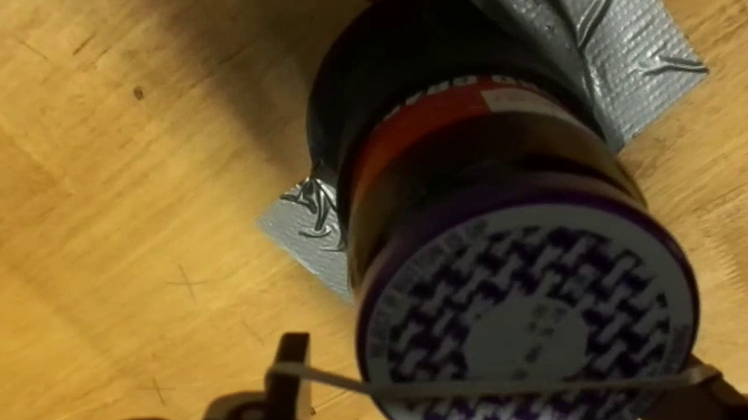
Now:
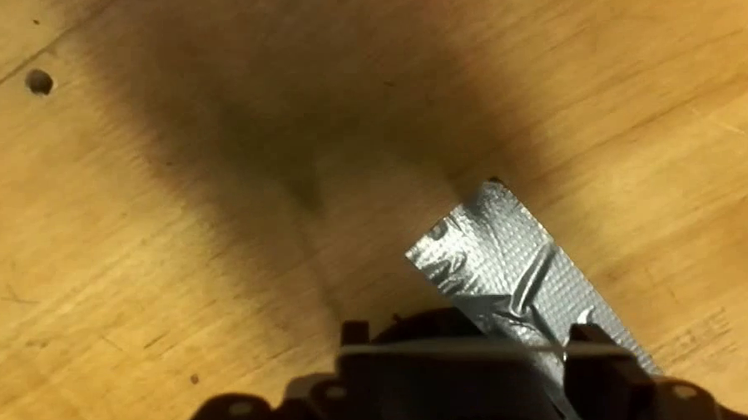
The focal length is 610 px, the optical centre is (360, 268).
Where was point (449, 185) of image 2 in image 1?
out of view
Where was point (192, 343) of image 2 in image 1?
[128, 46]
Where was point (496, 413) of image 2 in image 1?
[483, 62]
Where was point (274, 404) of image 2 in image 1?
[234, 122]
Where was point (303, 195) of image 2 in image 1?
out of view
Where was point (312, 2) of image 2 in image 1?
out of view
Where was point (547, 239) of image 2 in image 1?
out of view
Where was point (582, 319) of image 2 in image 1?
out of view
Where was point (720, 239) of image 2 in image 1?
out of view
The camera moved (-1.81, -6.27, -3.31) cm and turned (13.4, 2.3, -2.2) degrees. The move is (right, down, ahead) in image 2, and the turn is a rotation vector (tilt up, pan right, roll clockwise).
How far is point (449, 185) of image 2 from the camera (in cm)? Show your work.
Same point in image 1: out of view, so can't triangulate
Depth by eye ≈ 24.0 cm
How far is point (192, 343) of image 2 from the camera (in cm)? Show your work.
Same point in image 1: (128, 46)
Lens distortion: small
With the camera's turn undone = (128, 46) rotated by (-13.4, -2.3, 2.2) degrees = (119, 187)
Parallax in y = 187 - 343 = -156 px
Pixels from centre = 187 - 268 = -81 px
Depth = (focal length * move down - pixels from centre * move ahead) / parallax = (610 * (-6.27) - (-81) * (-3.31)) / (-156) = (-3824.7 - 268.11) / (-156) = -4092.81 / (-156) = 26.2 cm
